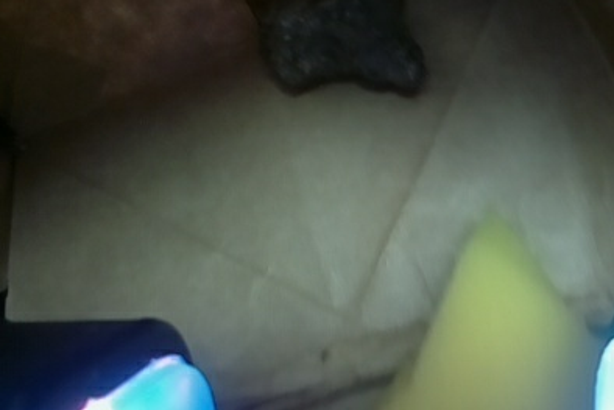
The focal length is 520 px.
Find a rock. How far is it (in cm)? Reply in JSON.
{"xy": [328, 10], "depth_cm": 10.4}
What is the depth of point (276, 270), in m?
0.12
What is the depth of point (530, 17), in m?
0.12
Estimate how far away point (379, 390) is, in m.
0.10
